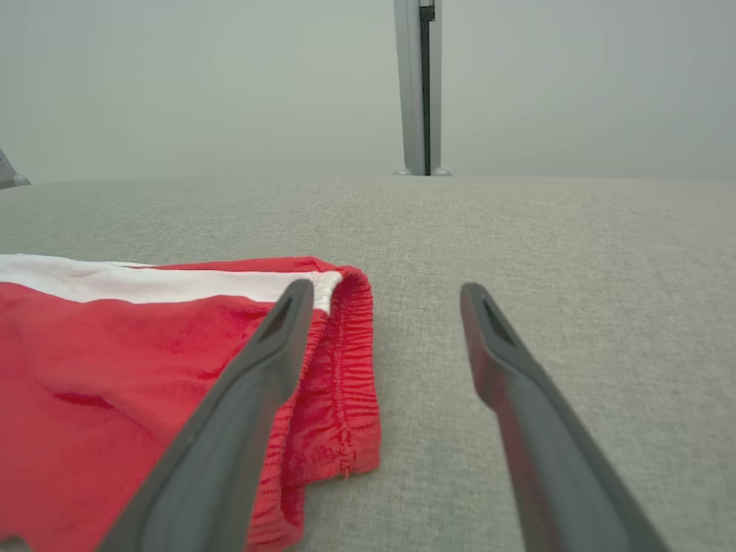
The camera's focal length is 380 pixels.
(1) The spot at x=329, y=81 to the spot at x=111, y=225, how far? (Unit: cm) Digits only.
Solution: 40.1
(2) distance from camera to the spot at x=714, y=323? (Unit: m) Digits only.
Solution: 0.179
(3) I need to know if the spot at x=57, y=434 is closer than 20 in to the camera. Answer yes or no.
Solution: Yes.
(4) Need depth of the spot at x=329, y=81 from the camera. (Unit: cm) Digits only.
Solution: 59.8
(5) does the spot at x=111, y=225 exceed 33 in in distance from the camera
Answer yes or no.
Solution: No.
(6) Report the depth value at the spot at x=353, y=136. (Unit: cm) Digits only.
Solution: 64.1
